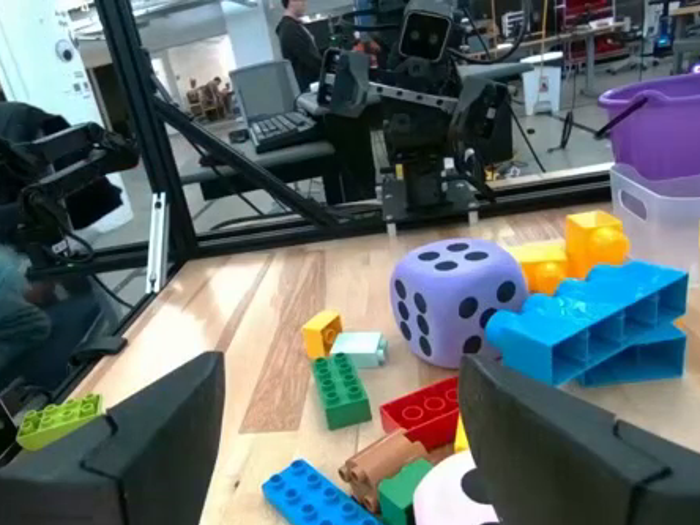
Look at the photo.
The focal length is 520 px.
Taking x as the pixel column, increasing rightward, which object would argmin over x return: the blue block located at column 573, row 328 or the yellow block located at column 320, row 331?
the yellow block
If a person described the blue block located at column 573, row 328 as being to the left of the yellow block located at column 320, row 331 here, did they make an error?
yes
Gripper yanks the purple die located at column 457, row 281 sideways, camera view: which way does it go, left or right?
left
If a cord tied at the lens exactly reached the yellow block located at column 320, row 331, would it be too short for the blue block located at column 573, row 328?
no
